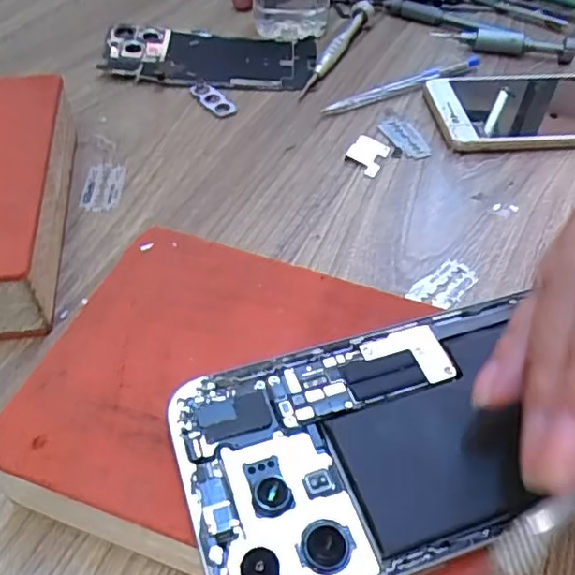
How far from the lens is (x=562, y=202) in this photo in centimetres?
33.4

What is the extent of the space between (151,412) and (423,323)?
0.10 meters

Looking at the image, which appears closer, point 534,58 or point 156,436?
point 156,436

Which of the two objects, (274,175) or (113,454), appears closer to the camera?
(113,454)

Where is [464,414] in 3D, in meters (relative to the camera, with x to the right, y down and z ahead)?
(0.057, 0.041, 0.189)

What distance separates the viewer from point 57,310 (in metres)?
0.28

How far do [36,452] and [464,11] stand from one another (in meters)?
0.47

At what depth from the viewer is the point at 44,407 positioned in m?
0.19

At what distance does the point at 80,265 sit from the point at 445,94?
0.27 m

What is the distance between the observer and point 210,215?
0.32 metres

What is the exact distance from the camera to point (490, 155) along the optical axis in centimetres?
36.2

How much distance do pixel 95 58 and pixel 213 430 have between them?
1.126 feet

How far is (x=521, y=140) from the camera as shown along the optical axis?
0.36m

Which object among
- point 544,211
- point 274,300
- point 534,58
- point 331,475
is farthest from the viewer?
point 534,58

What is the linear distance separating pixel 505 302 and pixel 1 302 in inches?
8.04

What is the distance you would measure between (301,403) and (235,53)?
0.33 meters

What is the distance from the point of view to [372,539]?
0.16 m

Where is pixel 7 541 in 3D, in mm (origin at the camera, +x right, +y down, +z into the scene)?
(-99, 89, 206)

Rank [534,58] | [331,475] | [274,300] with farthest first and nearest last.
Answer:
1. [534,58]
2. [274,300]
3. [331,475]

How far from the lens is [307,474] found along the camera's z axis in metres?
0.17

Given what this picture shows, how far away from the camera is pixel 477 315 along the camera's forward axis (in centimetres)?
21.9

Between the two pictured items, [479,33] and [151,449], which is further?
[479,33]

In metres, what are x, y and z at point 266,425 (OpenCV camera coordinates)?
(-0.007, 0.044, 0.186)
